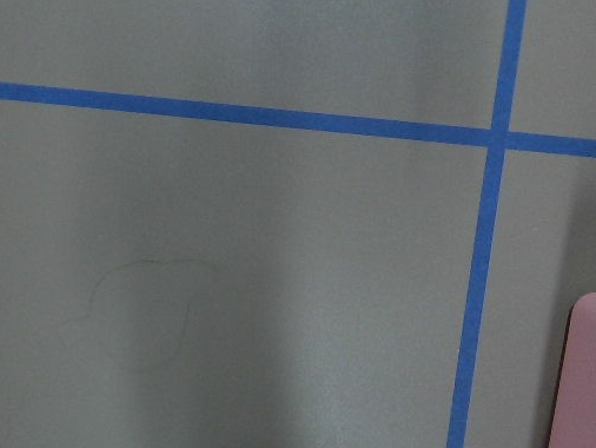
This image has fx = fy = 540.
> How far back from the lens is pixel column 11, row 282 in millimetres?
Approximately 332 mm.
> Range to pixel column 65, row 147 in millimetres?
Approximately 326 mm.
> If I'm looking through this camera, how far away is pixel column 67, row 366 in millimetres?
Approximately 334 mm.
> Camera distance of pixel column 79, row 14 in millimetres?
Approximately 321 mm.
